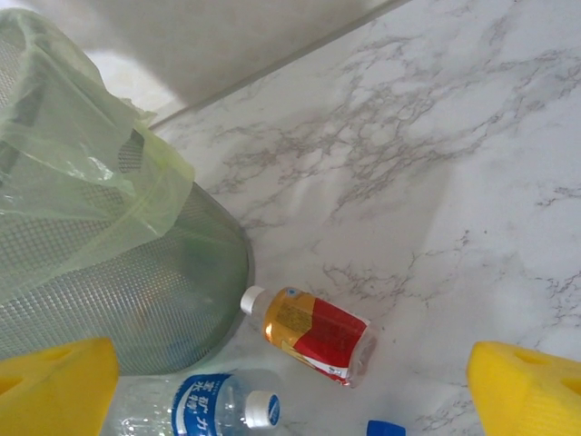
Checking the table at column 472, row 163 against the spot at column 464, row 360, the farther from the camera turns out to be the table at column 472, row 163.
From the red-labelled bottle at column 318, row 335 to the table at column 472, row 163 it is 9.2 in.
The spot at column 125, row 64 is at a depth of 20.8 in.
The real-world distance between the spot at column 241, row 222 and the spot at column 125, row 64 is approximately 12.1 in.
